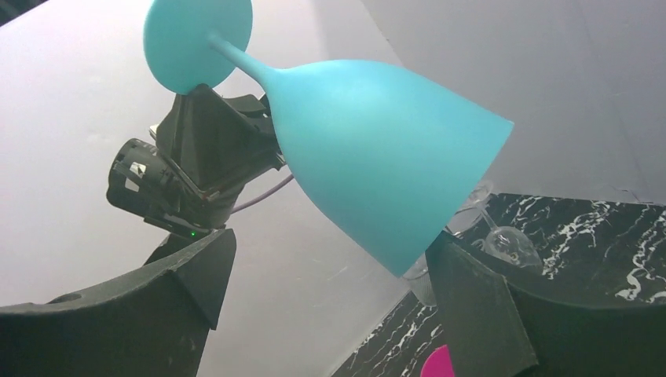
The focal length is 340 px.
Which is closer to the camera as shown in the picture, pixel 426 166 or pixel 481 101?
pixel 426 166

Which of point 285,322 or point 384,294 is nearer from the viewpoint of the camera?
point 285,322

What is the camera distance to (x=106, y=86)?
664 mm

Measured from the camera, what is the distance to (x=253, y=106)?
0.312 m

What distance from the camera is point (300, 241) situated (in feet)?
2.658

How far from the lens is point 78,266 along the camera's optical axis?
2.201ft

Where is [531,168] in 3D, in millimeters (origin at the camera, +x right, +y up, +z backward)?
(460, 55, -787)

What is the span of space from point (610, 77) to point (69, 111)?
0.951m

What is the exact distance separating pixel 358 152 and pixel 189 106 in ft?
0.464

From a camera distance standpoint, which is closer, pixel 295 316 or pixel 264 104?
pixel 264 104

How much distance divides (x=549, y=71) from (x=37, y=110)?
3.087 ft

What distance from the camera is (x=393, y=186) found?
0.406 ft

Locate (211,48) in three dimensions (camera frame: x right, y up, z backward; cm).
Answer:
(-6.8, 8.1, -19.0)

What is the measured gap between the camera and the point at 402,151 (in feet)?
0.402

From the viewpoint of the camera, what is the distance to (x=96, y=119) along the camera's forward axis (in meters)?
0.662

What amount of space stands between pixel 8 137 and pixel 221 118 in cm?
63.9

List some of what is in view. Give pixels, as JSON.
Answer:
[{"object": "teal wine glass", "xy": [377, 165]}]

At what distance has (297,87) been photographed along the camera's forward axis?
14.5cm
